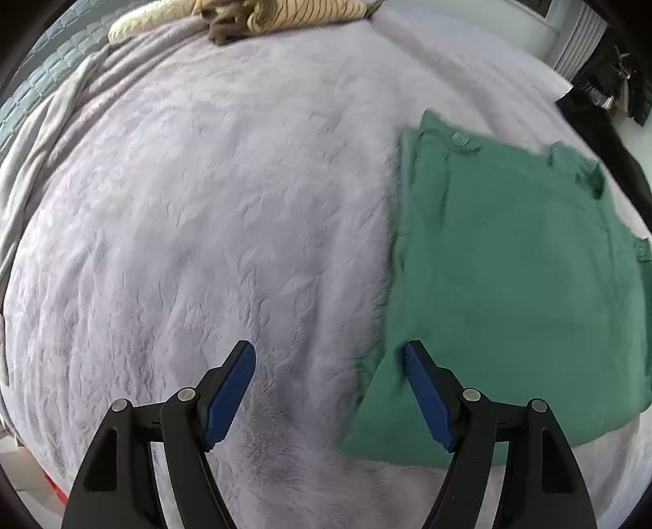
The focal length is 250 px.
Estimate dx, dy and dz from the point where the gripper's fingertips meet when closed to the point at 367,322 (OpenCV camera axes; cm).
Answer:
(2.6, -0.8, 1.6)

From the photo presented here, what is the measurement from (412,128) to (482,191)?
9.2cm

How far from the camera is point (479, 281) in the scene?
142mm

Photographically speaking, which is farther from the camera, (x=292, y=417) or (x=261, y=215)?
(x=261, y=215)

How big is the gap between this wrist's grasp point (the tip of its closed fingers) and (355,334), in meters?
0.02

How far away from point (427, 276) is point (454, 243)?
33 mm

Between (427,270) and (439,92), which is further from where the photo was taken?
(439,92)

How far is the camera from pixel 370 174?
0.19 meters

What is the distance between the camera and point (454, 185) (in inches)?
6.48

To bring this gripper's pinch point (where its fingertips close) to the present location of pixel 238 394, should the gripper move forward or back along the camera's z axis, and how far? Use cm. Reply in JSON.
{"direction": "back", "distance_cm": 3.5}

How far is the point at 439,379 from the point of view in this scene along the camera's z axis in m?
0.09

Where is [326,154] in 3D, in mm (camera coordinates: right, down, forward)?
(1, -105, 195)

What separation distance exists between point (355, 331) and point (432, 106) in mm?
266

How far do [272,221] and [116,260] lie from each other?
0.15 metres

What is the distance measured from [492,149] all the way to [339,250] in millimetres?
181

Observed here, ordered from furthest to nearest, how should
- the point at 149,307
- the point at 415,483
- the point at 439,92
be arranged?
1. the point at 439,92
2. the point at 149,307
3. the point at 415,483

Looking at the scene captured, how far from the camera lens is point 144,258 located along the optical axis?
0.549 ft

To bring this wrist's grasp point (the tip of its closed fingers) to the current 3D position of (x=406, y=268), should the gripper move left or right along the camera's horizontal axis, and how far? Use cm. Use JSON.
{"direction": "right", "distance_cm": 5.0}

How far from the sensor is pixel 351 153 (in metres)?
0.20

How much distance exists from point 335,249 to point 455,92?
301mm

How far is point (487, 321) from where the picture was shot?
13.4 centimetres

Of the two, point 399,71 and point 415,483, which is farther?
point 399,71

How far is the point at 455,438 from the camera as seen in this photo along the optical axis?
0.06 metres

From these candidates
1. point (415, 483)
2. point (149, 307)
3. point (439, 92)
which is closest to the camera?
point (415, 483)

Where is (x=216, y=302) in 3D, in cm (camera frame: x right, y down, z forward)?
(-7.0, 1.6, 15.2)

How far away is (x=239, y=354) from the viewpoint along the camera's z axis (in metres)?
0.11

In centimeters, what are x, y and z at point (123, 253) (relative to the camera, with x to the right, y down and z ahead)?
(-17.8, -2.2, 17.1)
